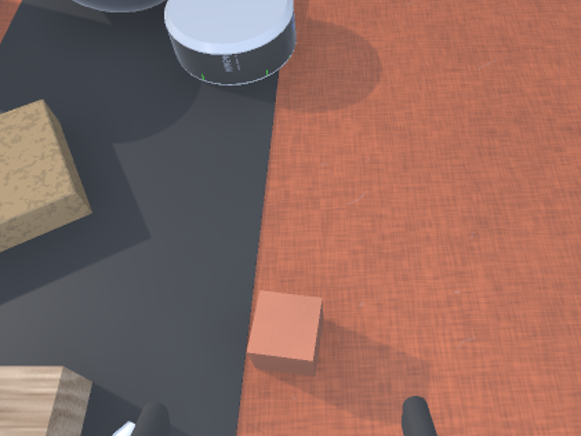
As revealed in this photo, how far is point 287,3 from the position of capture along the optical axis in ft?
1.108

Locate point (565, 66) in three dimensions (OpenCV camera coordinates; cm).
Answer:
(18.8, -10.3, 34.0)

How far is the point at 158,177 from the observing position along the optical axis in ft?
1.043

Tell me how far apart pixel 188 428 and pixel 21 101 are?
24.8 cm

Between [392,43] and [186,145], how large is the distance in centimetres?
16.2

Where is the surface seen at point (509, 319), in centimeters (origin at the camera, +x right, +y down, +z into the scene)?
(11.3, 5.2, 25.7)

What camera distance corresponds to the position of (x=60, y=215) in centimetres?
29.8

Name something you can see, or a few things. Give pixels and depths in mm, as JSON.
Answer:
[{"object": "cube", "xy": [32, 409], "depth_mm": 224}, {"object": "can", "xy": [231, 25], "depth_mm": 330}, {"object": "block", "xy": [286, 333], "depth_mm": 233}]

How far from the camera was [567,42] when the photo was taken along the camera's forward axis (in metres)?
0.352

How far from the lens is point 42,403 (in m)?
0.224

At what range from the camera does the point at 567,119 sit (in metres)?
0.318

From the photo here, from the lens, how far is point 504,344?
0.251m

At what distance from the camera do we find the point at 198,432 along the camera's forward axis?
9.53 inches
